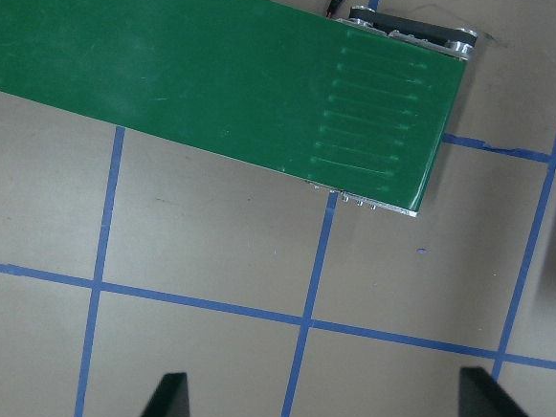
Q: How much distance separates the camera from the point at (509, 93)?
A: 48.0 cm.
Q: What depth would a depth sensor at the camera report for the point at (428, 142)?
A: 41.8 cm.
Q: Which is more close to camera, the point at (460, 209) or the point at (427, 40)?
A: The point at (427, 40).
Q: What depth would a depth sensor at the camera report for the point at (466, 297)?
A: 51.0 cm.
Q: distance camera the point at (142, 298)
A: 51.2 cm.
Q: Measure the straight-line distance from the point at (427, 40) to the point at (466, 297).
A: 29.1 cm.
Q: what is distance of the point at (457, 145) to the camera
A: 48.7 cm.
